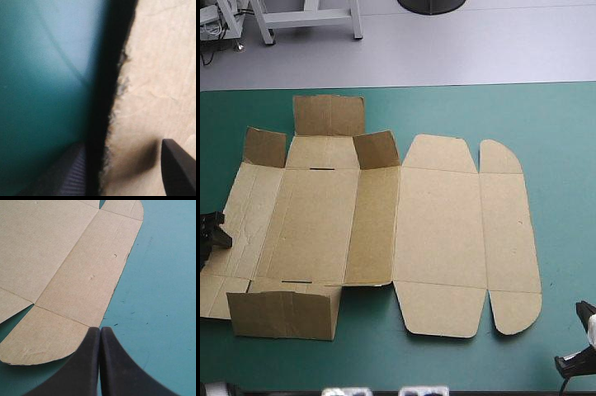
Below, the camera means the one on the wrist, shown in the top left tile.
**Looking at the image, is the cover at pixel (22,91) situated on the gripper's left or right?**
Left, that's it.

